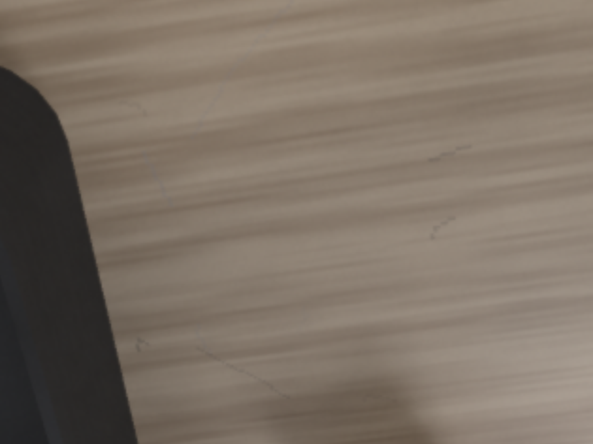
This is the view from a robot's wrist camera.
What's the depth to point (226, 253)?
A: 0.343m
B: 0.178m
B: 0.178m
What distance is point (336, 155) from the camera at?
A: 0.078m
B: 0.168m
B: 0.168m
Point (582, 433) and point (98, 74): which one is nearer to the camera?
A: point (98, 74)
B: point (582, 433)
A: point (98, 74)
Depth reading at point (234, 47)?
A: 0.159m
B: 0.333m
A: 0.159m
